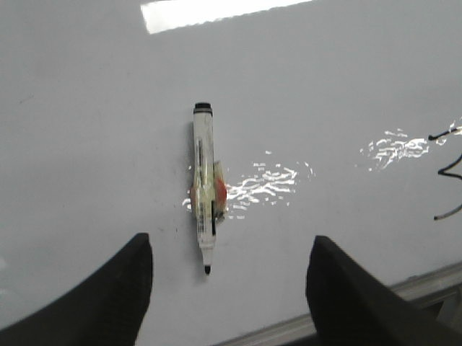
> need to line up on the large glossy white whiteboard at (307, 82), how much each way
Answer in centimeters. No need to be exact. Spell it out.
Right: seven centimetres, then up: two centimetres.
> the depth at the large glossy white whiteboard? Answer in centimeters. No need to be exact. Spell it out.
Thirty-one centimetres.
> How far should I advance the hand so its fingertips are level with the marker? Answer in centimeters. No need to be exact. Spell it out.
Fifteen centimetres.
